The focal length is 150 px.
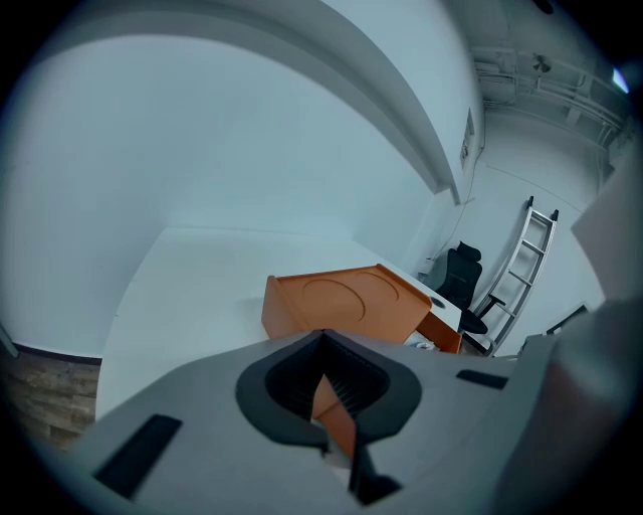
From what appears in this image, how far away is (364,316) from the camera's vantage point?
0.572ft

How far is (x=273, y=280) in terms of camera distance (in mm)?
166

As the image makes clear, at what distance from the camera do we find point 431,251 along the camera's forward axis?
6.340ft

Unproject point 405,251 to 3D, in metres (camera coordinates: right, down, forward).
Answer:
(0.816, -0.050, 1.370)

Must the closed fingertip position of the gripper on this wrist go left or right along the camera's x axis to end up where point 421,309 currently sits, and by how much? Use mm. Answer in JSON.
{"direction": "right", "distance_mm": 161}

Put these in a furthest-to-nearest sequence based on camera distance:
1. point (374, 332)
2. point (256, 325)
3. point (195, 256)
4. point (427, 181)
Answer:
point (427, 181) → point (195, 256) → point (256, 325) → point (374, 332)

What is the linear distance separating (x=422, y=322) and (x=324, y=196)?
548 mm

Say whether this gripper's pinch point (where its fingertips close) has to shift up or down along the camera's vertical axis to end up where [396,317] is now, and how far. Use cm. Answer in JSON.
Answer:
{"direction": "down", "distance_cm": 3.0}

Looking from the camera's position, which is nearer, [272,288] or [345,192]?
[272,288]

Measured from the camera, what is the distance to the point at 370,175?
67.7cm

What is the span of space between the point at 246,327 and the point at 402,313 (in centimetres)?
22.1

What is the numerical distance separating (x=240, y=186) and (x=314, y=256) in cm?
32.4

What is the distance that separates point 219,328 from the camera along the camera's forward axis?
16.5cm

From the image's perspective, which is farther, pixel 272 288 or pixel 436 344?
pixel 436 344

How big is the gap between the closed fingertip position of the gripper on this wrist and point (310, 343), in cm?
2.6

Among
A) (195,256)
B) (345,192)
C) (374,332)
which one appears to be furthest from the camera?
(345,192)

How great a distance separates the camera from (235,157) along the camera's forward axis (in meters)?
0.36

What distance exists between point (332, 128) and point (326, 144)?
0.07m

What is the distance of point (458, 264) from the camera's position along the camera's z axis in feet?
4.49

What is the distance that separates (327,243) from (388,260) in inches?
32.05

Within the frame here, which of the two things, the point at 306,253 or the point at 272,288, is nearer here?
the point at 272,288

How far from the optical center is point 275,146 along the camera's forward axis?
0.41 metres

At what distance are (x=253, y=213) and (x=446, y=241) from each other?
2313mm

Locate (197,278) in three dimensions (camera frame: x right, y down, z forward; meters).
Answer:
(-0.220, 0.037, 0.224)

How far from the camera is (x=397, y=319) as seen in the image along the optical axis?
0.18m

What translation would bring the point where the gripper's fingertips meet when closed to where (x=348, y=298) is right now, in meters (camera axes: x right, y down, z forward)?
(0.028, 0.002, 0.089)

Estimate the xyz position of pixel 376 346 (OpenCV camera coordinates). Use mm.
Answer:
(32, 53, 79)
